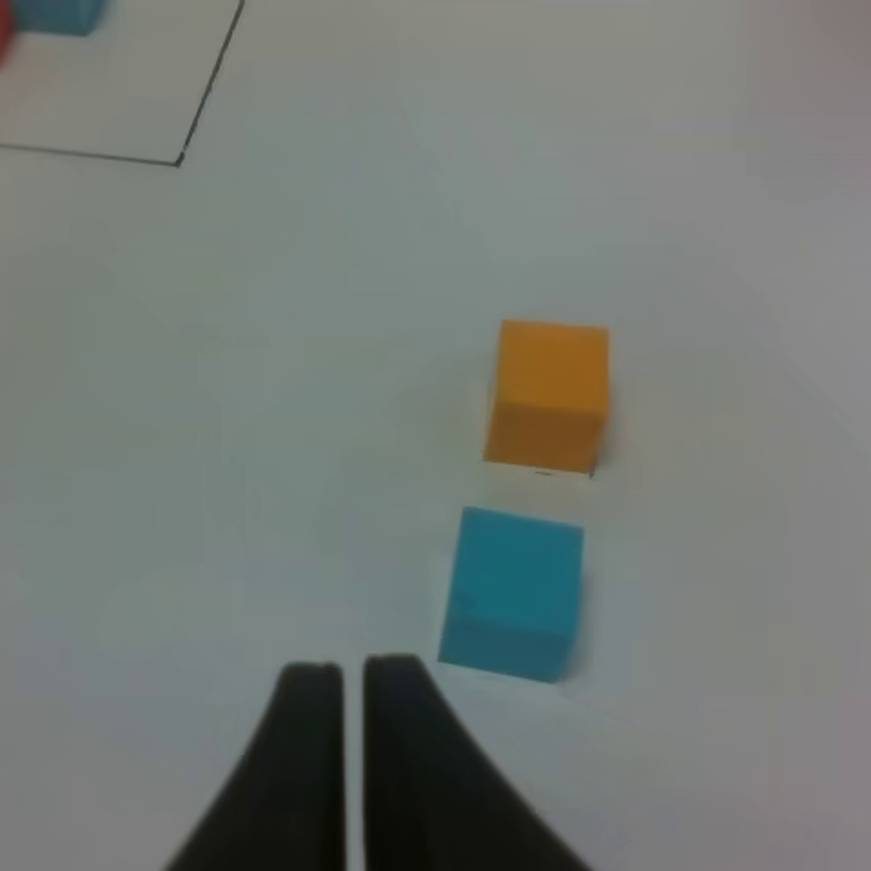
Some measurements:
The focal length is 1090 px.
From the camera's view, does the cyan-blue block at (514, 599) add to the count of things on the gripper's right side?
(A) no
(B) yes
(B) yes
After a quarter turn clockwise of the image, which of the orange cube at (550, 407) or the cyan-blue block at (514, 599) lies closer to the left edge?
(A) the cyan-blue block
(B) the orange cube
(A) the cyan-blue block
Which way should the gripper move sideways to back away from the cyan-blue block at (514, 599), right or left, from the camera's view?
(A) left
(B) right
(A) left
